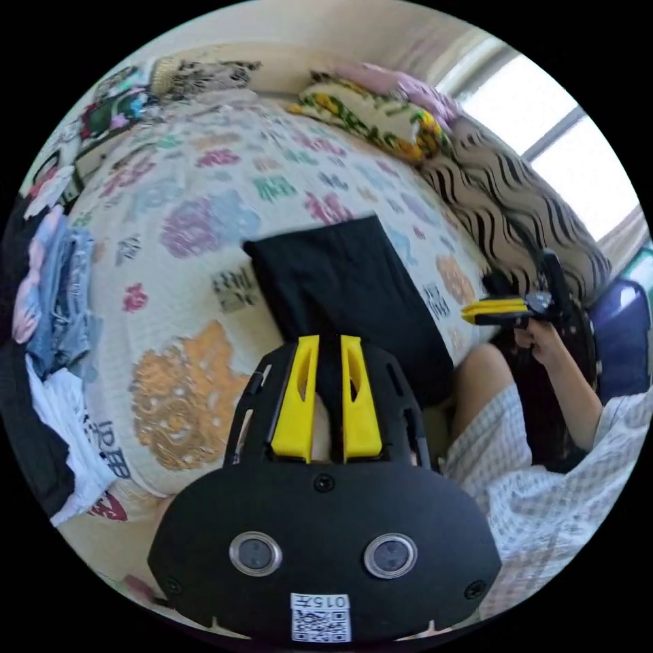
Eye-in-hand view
Could you tell me how far apart the spot at (221, 391) and the spot at (282, 168) really are?
=> That's roughly 22.1 inches.
Could you tell me how far apart the spot at (317, 265) and the spot at (293, 273) really are?
=> That's roughly 1.6 inches.
Could you tell me how far apart the spot at (211, 251) and the spot at (296, 322) really are?
=> That's roughly 8.2 inches.
How much more distant than the spot at (221, 391) is the spot at (317, 265)?
=> Close to 1.8 inches.
Is the spot at (282, 168) nearer to the camera than the spot at (210, 311), or the other way round?
=> The spot at (210, 311) is the nearer one.
How far is the spot at (293, 273) from me, looking through this camera?
=> Looks like 10.2 inches.
The spot at (211, 251) is how far from the camera?
=> I'd estimate 11.0 inches.
